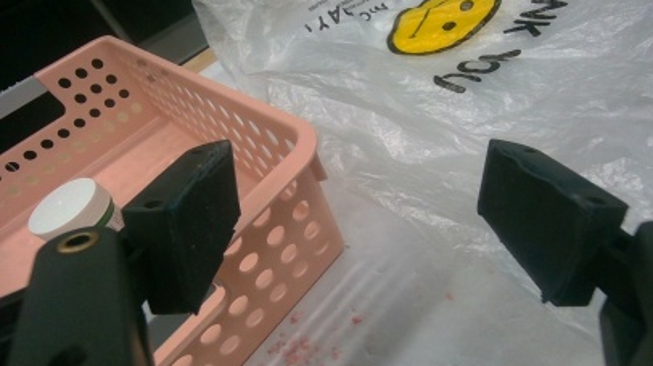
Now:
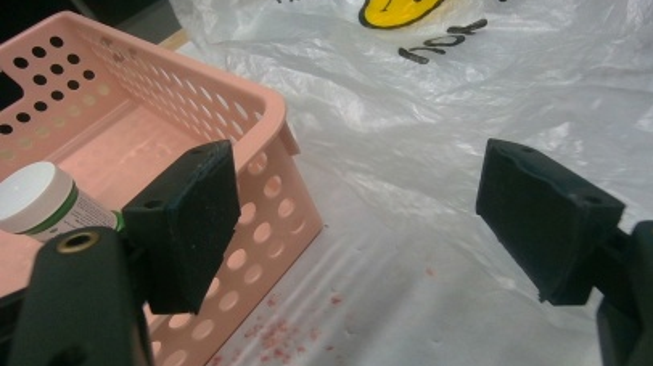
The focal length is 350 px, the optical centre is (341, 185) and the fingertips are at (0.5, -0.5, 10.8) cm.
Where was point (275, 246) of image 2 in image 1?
[300, 266]
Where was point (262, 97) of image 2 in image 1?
[293, 125]
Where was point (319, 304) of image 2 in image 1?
[340, 323]
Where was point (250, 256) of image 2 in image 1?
[276, 275]
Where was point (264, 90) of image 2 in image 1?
[295, 119]
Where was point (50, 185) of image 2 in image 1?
[91, 200]
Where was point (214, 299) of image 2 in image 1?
[242, 315]
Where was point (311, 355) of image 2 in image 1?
out of view
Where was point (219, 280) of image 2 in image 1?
[247, 297]
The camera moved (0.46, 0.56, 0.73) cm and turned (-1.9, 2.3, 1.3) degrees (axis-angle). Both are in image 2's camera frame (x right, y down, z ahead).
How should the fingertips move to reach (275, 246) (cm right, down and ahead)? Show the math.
Match in image 1: (300, 266)
Lens distortion: small
Without the rotation = (300, 266) rotated by (1.9, -2.3, -1.3) degrees = (288, 255)
Disparity in x = 288 − 275 = 13 px
Pixels from centre = 288 − 341 = -53 px
Depth = (focal length × move right − pixels from centre × move ahead) / disparity = (350 × 0.46 − (-53) × 0.73) / 13 = (161 − (-38.69)) / 13 = 199.69 / 13 = 15.4 cm
Right of the camera = (x − centre x) × depth / focal length = (275 − 341) × 15.4 / 350 = -2.9 cm
Down from the camera = (y − centre y) × depth / focal length = (246 − 185) × 15.4 / 350 = 2.7 cm
Offset = (right, down, depth) − fingertips = (-2.9, 2.7, 15.4) − (0.5, -0.5, 10.8) = (-3.4, 3.2, 4.6) cm
Between the fingers? no
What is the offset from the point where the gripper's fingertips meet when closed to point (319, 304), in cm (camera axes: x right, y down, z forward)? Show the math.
Match in image 1: (340, 323)
Lens distortion: small
Without the rotation = (340, 323) rotated by (1.9, -2.3, -1.3) degrees = (329, 310)
Disparity in x = 329 − 319 = 10 px
Pixels from centre = 329 − 341 = -12 px
Depth = (focal length × move right − pixels from centre × move ahead) / disparity = (350 × 0.46 − (-12) × 0.73) / 10 = (161 − (-8.76)) / 10 = 169.76 / 10 = 17.0 cm
Right of the camera = (x − centre x) × depth / focal length = (319 − 341) × 17.0 / 350 = -1.1 cm
Down from the camera = (y − centre y) × depth / focal length = (304 − 185) × 17.0 / 350 = 5.8 cm
Offset = (right, down, depth) − fingertips = (-1.1, 5.8, 17.0) − (0.5, -0.5, 10.8) = (-1.6, 6.3, 6.2) cm
Between the fingers? no
